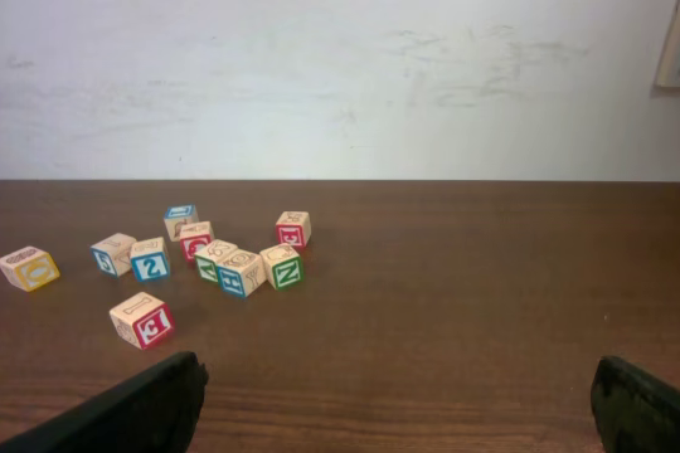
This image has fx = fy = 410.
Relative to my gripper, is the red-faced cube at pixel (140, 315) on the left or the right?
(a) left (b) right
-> (a) left
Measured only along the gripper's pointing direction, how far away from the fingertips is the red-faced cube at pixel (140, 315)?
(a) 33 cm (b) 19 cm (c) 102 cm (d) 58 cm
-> (b) 19 cm
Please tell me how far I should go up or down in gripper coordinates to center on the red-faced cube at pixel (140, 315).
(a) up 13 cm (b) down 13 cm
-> (b) down 13 cm
